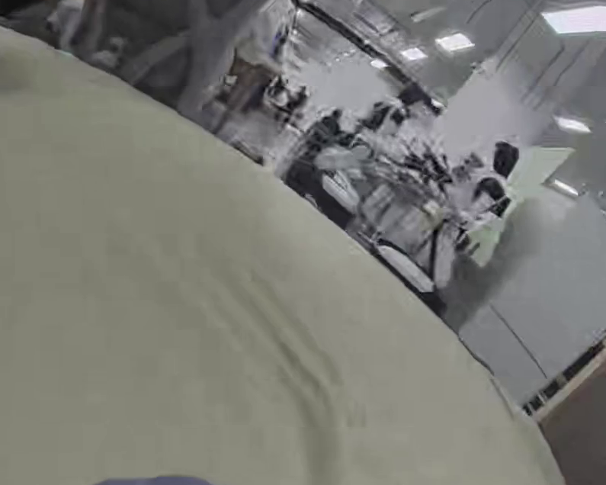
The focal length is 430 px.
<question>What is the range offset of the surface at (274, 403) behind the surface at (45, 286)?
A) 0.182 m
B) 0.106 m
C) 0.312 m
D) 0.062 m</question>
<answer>D) 0.062 m</answer>
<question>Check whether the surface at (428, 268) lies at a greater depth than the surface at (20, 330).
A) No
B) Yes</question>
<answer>B) Yes</answer>
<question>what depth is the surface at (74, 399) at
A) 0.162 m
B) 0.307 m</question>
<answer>A) 0.162 m</answer>
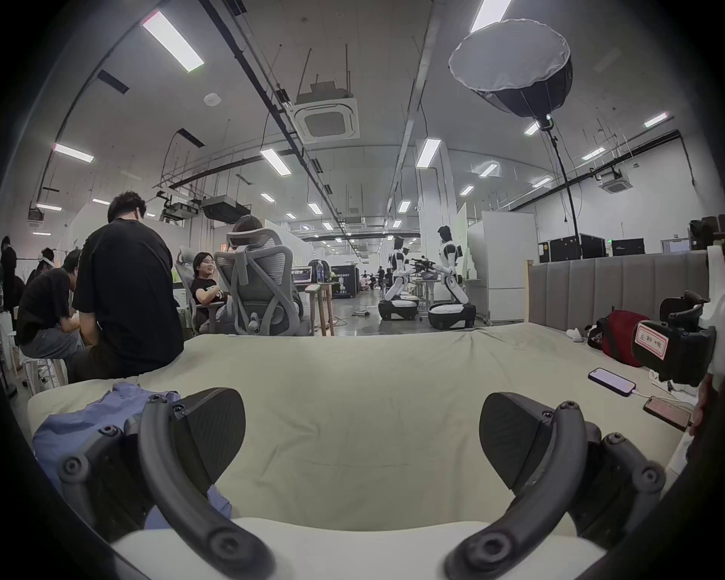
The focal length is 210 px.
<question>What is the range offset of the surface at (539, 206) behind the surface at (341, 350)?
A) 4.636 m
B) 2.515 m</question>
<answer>A) 4.636 m</answer>
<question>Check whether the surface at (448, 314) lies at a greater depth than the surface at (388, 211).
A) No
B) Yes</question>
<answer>A) No</answer>
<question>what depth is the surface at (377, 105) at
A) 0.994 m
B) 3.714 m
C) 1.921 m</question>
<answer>B) 3.714 m</answer>
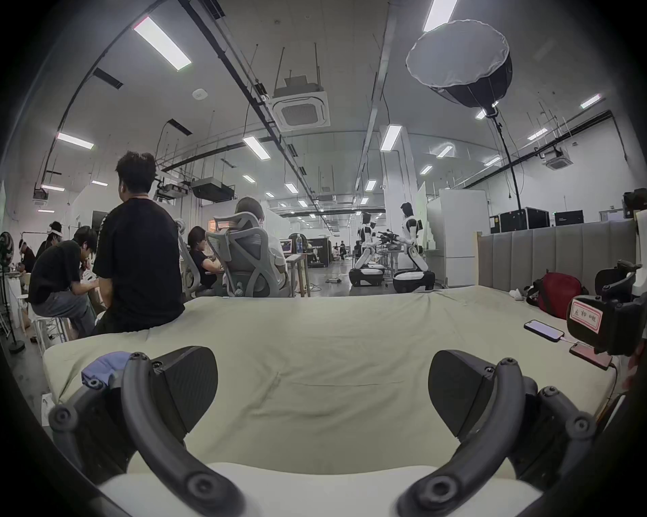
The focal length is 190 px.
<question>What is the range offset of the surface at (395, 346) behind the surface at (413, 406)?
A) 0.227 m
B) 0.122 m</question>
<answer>A) 0.227 m</answer>
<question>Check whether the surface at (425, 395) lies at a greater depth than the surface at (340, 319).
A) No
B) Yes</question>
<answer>A) No</answer>
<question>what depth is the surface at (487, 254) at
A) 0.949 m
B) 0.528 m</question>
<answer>A) 0.949 m</answer>
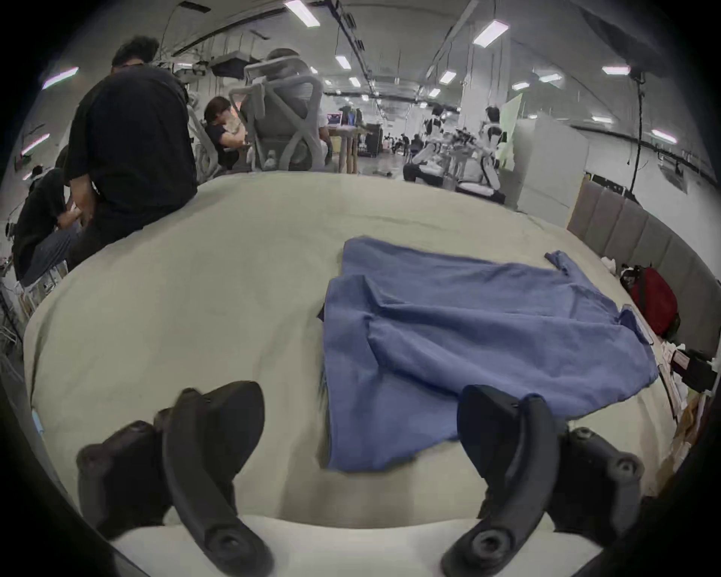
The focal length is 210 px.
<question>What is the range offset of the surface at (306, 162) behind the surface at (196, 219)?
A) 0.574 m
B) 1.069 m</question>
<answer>A) 0.574 m</answer>
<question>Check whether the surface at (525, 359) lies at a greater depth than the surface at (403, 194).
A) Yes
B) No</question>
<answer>B) No</answer>
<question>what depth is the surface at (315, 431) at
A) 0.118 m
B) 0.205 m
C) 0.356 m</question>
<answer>A) 0.118 m</answer>
